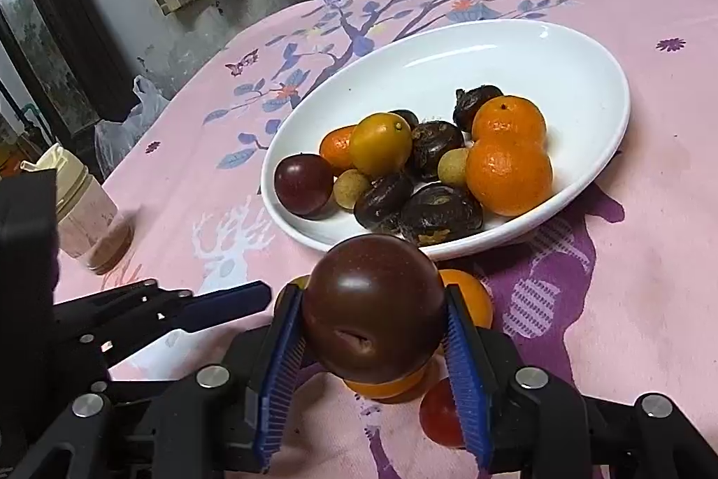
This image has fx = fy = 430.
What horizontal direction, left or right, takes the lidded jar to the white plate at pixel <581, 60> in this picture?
right
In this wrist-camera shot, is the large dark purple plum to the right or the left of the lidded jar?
right
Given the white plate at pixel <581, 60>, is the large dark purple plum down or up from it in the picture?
down
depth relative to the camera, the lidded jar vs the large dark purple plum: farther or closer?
farther
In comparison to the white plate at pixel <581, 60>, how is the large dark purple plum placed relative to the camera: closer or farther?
closer
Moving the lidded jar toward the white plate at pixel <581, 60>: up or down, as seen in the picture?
up
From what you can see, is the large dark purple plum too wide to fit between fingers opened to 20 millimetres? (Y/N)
Y
